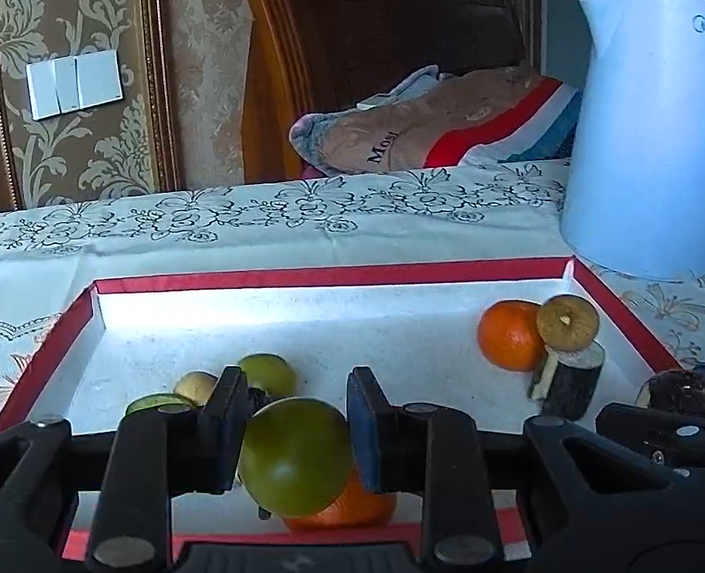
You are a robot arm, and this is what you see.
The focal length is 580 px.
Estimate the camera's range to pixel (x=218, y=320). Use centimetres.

35.0

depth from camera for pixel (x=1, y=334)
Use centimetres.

33.7

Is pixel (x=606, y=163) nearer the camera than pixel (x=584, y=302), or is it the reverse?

pixel (x=584, y=302)

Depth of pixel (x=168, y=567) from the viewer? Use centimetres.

6.0

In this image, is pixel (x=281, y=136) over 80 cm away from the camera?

yes

